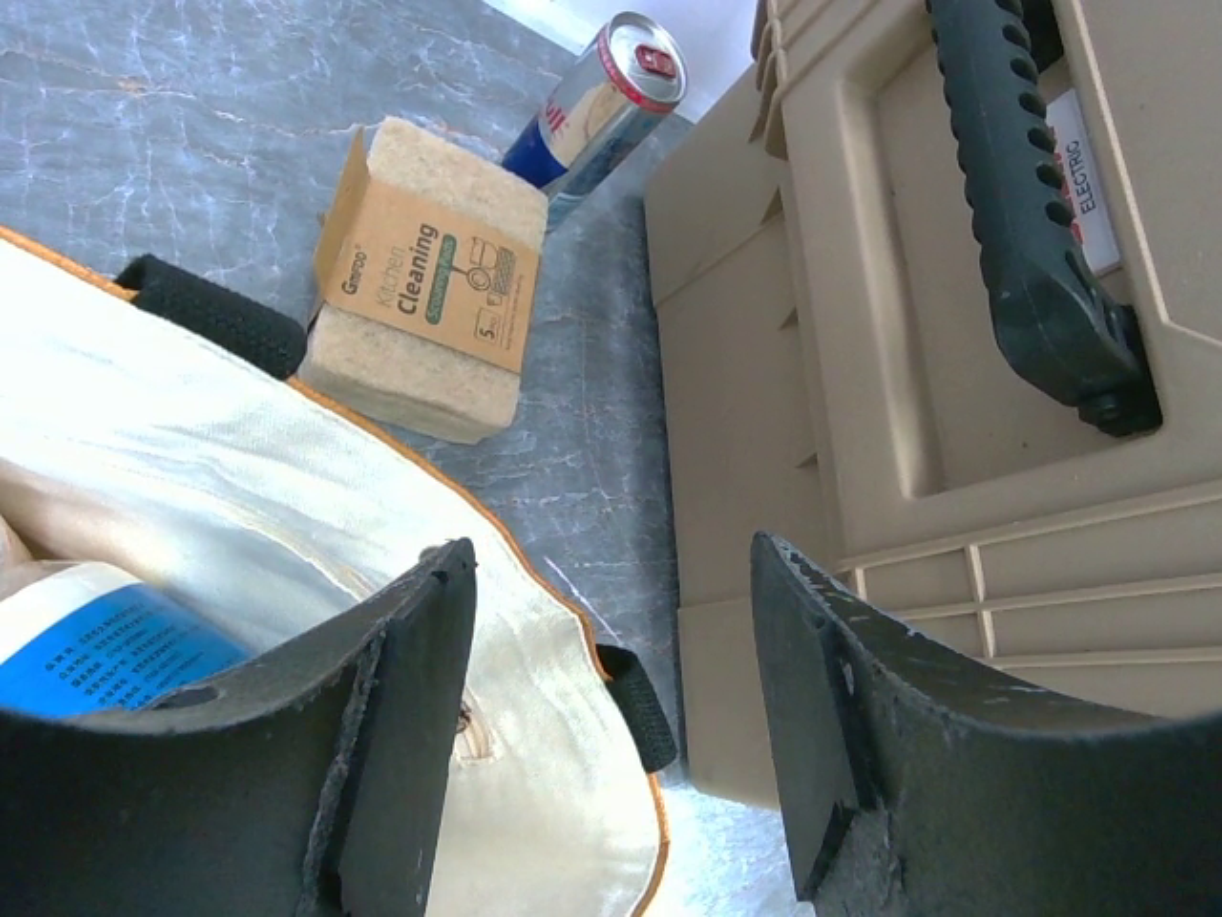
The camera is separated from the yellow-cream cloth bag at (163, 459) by 7 in.
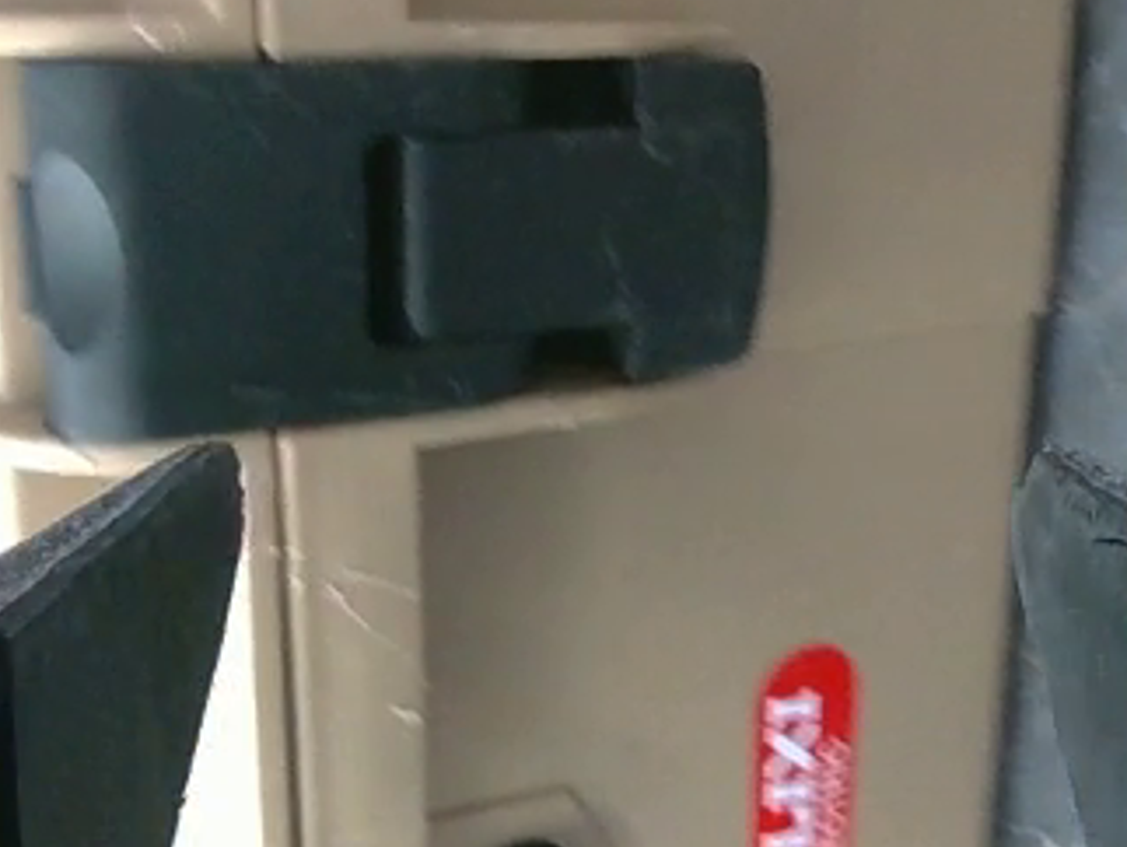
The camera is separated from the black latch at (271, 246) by 7 in.
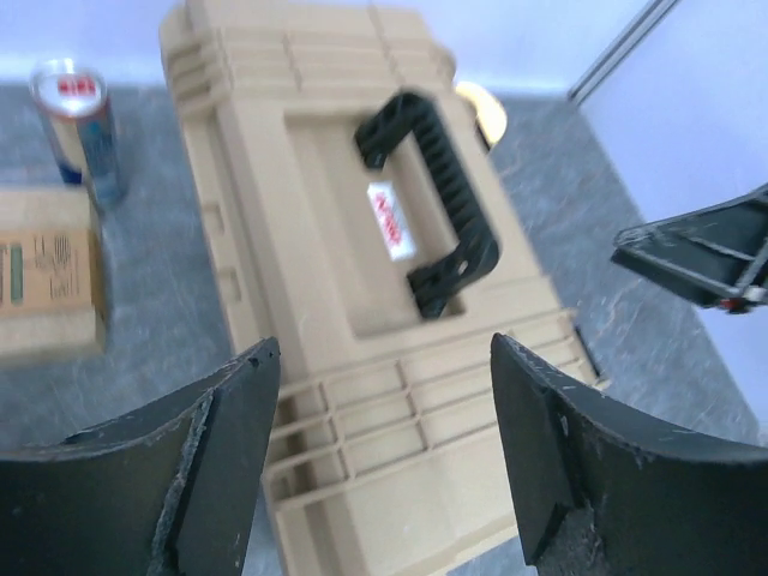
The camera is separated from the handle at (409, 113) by 12 in.
